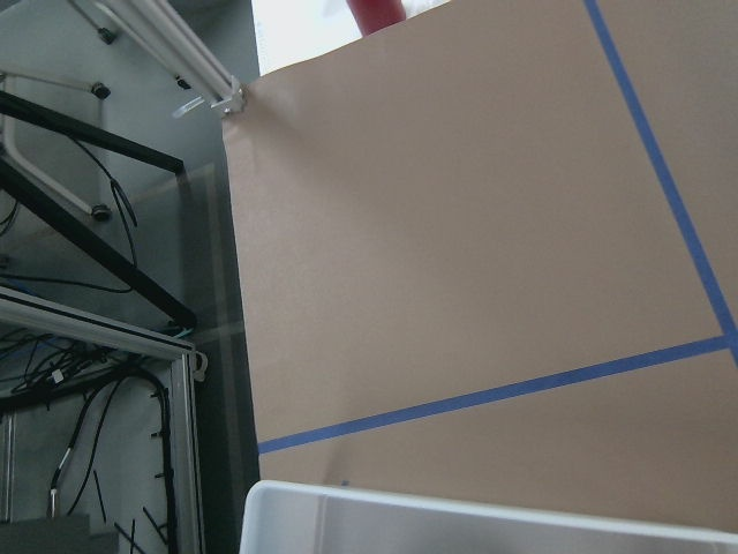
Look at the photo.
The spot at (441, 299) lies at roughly 0.48 m from the camera.
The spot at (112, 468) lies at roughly 1.38 m from the camera.
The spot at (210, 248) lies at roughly 1.64 m from the camera.
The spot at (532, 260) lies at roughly 0.46 m from the camera.
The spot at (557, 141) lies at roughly 0.48 m from the camera.
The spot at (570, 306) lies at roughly 0.44 m from the camera.
